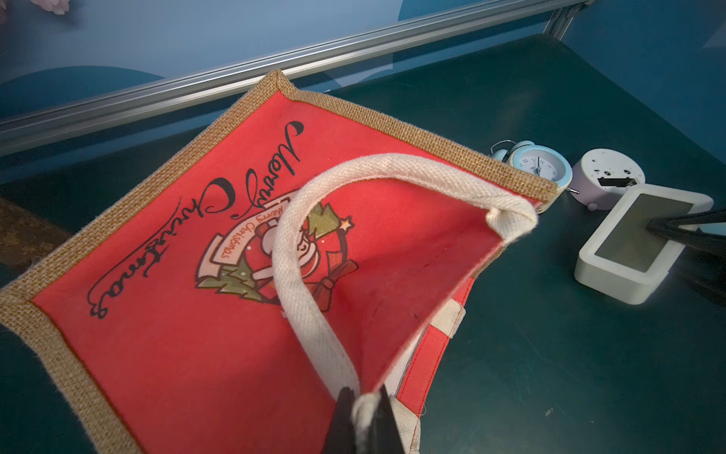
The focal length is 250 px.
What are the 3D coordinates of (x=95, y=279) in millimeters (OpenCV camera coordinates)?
(-187, 23, 179)

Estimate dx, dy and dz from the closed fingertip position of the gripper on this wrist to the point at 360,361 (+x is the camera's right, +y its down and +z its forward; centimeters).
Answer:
(0.1, -0.6, 0.8)

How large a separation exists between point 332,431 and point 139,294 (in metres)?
0.172

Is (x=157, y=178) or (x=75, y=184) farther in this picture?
(x=75, y=184)

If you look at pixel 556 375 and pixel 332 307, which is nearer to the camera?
pixel 332 307

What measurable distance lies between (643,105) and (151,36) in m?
0.855

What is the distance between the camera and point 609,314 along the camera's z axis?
0.314 metres

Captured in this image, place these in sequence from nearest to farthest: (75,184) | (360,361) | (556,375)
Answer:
(360,361)
(556,375)
(75,184)

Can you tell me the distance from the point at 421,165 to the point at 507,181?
0.172ft

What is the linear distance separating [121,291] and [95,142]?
0.412 metres

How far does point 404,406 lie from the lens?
0.265 meters

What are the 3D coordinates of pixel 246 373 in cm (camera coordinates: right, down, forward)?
(-6.2, 6.6, 13.9)

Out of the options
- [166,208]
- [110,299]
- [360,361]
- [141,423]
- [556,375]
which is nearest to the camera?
[360,361]

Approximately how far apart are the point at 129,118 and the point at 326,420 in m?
0.509

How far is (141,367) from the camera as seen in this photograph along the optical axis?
0.480 feet

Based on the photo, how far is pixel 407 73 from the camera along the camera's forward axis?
1.738ft

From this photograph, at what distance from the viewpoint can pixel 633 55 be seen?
518 mm

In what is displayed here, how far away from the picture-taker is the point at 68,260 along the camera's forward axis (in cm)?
18.4

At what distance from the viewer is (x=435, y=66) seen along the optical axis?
54.0 cm

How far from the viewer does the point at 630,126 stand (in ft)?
1.513

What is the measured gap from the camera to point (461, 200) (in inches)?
5.77

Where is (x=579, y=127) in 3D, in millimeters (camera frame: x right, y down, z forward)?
(399, -196, 457)

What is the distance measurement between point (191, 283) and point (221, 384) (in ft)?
0.215

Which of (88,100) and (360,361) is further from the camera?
(88,100)

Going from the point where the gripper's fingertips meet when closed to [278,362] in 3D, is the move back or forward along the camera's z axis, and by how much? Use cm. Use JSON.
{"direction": "forward", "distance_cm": 4.5}

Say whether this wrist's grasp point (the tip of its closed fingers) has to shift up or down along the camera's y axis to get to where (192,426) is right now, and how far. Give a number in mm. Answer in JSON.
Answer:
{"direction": "down", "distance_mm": 39}

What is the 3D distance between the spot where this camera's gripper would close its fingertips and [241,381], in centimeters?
7.9
